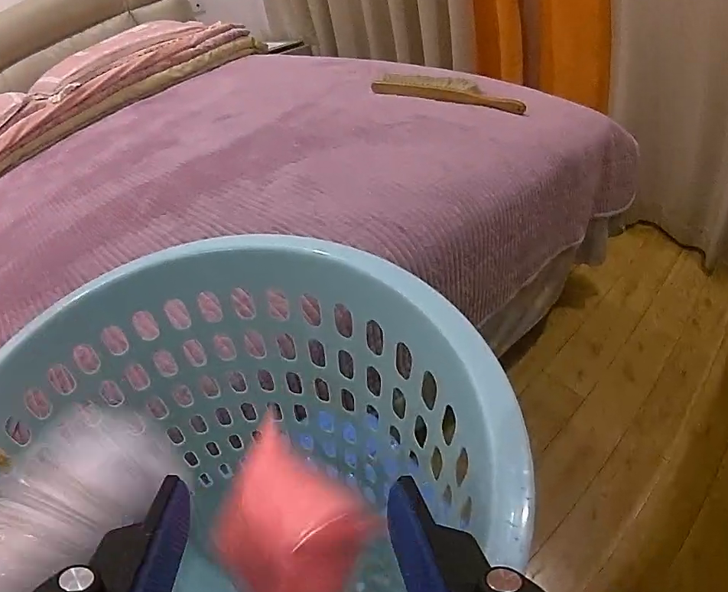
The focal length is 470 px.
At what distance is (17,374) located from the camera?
199 millimetres

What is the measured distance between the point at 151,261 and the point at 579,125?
86.0 cm

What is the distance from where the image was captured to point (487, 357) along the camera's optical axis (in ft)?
0.544

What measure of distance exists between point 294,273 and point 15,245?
76.2 centimetres

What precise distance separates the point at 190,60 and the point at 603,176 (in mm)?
1401

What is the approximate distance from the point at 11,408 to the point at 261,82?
1.217 metres

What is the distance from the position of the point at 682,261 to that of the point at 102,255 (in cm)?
158.5

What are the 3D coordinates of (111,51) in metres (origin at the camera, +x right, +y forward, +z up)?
(-0.841, 1.348, 0.923)

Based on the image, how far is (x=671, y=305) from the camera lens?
3.774 ft

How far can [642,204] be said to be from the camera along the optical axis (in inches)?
55.08

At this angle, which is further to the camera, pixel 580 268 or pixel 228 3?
pixel 228 3

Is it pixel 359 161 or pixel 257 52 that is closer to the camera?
pixel 359 161

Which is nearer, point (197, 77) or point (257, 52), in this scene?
point (197, 77)

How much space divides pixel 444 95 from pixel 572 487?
80.2cm

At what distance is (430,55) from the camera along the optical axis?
1663 millimetres

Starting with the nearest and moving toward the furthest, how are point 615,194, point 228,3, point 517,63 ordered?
point 615,194
point 517,63
point 228,3

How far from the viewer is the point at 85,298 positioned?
0.739 feet

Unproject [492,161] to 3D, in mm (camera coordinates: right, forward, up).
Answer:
(198, 680, 207)

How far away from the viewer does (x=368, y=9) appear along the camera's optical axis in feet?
5.725

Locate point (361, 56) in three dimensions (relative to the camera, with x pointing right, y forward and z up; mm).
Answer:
(24, 1958, 1100)

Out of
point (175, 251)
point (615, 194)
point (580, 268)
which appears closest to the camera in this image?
point (175, 251)

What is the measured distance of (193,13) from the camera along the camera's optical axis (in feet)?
6.423

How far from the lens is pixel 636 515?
727mm
